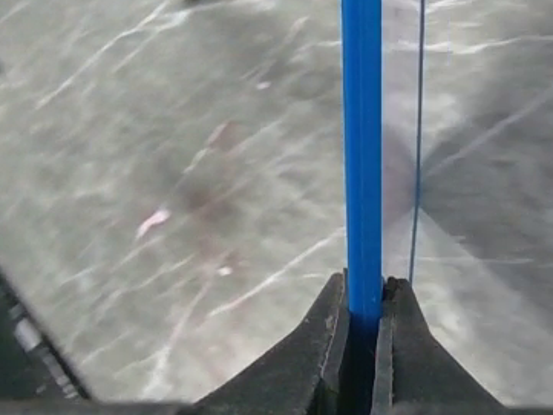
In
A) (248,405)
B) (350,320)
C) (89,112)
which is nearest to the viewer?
(248,405)

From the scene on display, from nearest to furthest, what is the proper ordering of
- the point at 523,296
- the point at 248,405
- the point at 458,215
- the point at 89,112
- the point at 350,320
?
the point at 248,405
the point at 350,320
the point at 523,296
the point at 458,215
the point at 89,112

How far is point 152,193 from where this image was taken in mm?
542

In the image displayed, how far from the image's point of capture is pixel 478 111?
41.1cm

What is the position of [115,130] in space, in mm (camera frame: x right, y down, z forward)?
(-130, -64, 586)

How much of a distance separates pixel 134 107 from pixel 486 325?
13.88 inches

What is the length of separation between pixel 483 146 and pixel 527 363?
13.6cm

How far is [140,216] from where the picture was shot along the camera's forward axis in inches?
21.34

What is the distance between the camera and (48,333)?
0.56m

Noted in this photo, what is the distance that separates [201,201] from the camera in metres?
0.51

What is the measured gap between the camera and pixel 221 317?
472mm

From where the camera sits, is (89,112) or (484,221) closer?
(484,221)

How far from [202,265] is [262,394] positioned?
0.41m

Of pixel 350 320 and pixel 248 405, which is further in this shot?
pixel 350 320

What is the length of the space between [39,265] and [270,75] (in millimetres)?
249

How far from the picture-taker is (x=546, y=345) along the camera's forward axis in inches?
13.66

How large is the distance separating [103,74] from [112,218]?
0.14 m

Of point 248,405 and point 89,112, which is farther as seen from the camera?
point 89,112

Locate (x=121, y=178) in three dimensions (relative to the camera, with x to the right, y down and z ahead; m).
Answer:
(-0.121, -0.023, 0.566)

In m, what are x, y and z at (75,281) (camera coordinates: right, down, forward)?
(-0.153, 0.058, 0.558)

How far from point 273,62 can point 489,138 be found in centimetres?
18.9

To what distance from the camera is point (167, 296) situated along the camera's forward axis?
0.50 metres

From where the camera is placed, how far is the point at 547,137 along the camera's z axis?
380mm
